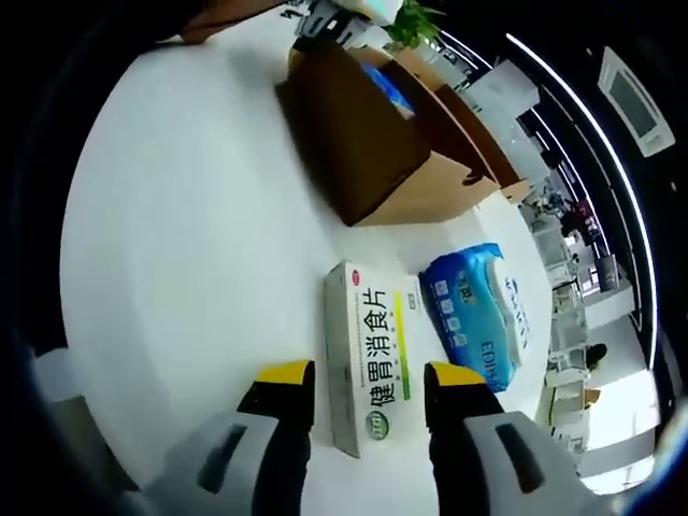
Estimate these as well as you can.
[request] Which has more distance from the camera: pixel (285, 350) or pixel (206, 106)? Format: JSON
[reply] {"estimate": "pixel (206, 106)"}
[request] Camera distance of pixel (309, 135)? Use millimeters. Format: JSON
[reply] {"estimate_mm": 203}
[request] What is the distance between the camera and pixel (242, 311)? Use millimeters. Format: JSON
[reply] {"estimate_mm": 113}
